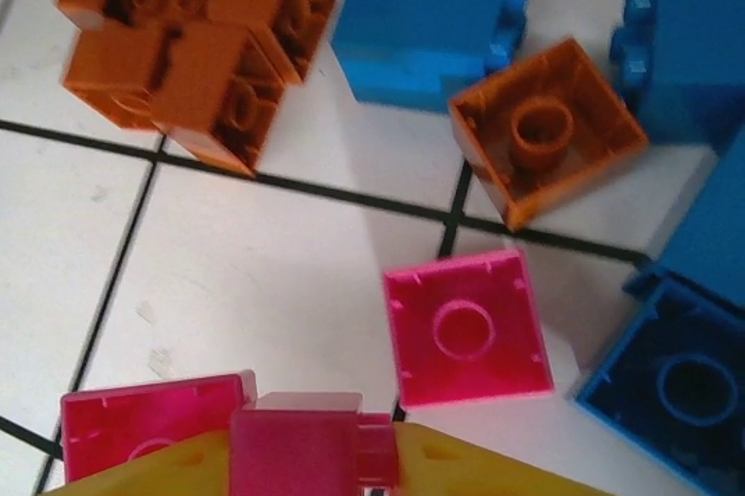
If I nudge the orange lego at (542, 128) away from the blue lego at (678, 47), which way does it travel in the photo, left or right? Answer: left
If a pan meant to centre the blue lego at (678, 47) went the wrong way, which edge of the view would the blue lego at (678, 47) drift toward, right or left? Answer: right
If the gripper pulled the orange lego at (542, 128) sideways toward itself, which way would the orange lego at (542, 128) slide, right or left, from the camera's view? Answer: left
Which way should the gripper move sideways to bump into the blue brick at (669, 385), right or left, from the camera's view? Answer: right
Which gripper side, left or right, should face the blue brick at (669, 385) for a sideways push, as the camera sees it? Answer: right
